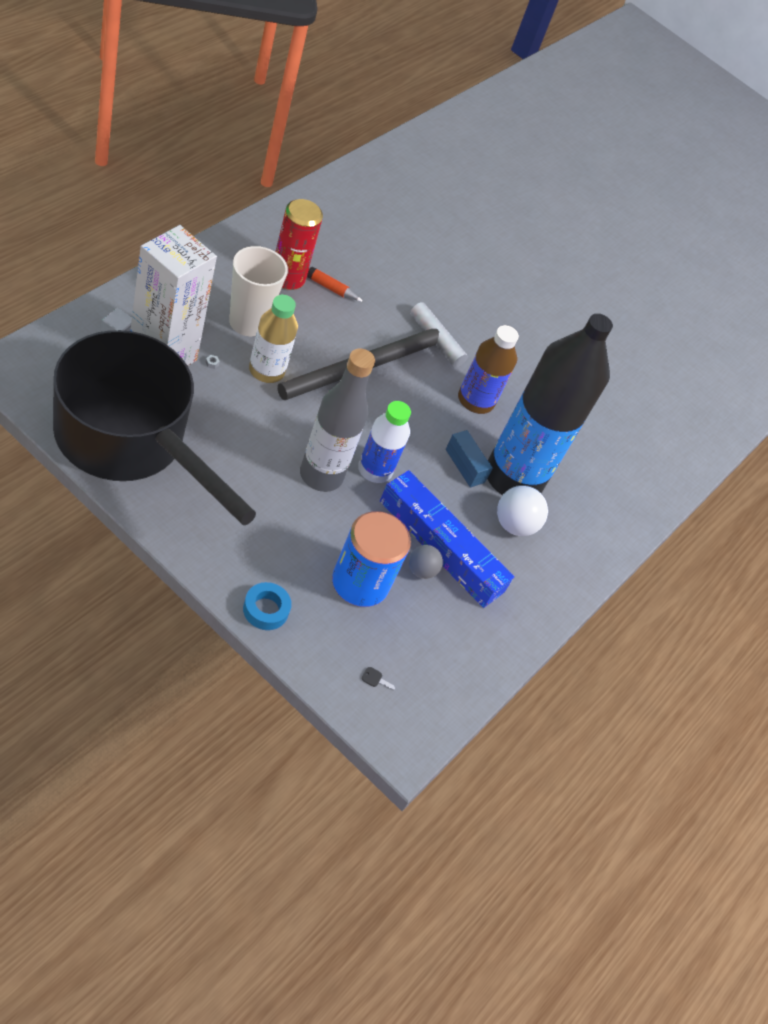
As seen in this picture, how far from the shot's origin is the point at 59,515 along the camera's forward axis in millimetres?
2265

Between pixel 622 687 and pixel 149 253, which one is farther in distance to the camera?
pixel 622 687

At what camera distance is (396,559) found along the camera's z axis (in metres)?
1.459

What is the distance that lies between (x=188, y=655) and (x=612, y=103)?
127.3 centimetres

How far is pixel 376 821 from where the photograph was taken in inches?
81.91

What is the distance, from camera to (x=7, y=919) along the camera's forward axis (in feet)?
6.063

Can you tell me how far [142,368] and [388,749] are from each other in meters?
0.592

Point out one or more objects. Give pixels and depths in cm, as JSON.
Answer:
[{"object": "ball", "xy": [425, 561], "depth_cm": 155.3}, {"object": "block", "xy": [468, 458], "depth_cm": 167.2}]

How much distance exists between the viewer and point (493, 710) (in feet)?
4.924

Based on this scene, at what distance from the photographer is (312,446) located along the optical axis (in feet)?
5.161

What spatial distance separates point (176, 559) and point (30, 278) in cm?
128.2

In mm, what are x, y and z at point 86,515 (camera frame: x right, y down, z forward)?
(-547, 6, 2279)

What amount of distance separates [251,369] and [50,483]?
2.466 ft

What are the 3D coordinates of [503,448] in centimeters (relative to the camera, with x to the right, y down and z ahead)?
(15.9, -8.5, 165.2)

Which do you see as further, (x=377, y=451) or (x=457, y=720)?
(x=377, y=451)

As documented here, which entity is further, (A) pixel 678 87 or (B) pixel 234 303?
(A) pixel 678 87

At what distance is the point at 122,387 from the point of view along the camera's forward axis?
1.635m

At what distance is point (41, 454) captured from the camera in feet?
5.117
